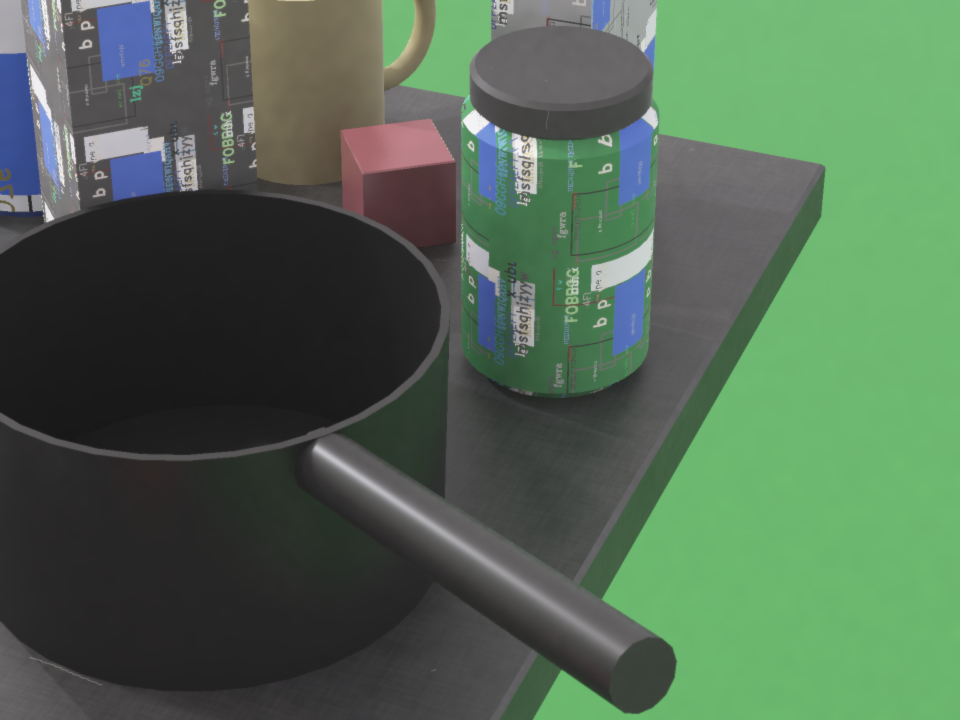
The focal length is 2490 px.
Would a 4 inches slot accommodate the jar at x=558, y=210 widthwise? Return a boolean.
true
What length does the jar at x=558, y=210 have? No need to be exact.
Looks like 6 inches.
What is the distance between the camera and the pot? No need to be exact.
It's 31 inches away.
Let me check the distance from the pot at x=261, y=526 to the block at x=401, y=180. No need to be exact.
Approximately 11 inches.
